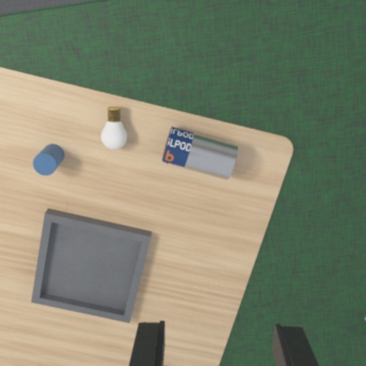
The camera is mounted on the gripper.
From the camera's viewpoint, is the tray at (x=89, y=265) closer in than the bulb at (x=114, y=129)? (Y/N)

N.

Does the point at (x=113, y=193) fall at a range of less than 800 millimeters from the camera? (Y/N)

Y.

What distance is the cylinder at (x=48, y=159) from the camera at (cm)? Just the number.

40.8

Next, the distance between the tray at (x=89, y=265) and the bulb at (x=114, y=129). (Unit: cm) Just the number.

15.0

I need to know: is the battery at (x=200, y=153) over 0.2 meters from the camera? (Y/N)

Y.

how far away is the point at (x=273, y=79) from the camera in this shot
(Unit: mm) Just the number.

414

